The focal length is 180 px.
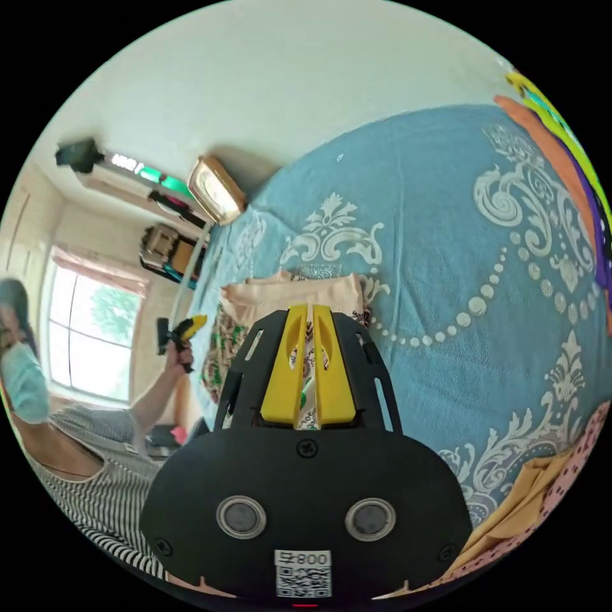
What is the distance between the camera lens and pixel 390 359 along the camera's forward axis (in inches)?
8.76

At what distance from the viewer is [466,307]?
167 millimetres

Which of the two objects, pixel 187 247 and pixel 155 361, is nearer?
pixel 187 247

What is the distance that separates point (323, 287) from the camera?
0.324 metres

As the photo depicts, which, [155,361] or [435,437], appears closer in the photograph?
[435,437]

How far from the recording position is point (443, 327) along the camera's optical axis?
184mm

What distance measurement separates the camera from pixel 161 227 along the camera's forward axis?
1912 millimetres

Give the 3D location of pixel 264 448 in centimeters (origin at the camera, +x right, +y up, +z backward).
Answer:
(-1.3, -4.2, -4.3)

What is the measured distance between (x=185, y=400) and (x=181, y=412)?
55.7 cm

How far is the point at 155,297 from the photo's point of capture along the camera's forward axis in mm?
2714

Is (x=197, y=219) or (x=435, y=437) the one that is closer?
(x=435, y=437)

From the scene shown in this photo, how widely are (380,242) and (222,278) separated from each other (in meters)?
0.778

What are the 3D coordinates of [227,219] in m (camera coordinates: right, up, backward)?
(-0.535, 0.594, -1.018)

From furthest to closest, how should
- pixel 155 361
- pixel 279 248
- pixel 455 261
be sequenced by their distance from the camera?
pixel 155 361 → pixel 279 248 → pixel 455 261

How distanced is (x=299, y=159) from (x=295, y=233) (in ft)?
1.405

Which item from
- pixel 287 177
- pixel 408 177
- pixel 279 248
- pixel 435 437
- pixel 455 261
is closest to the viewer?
pixel 435 437

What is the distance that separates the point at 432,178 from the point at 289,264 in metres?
0.370

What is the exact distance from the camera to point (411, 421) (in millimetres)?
177

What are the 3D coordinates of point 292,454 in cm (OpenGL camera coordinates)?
(-0.5, -4.3, -4.3)

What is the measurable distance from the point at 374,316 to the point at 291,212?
16.82 inches

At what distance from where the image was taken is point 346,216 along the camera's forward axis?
0.343 metres

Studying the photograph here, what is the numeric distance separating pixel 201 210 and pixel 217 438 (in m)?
1.545

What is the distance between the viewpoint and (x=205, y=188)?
87.0 cm
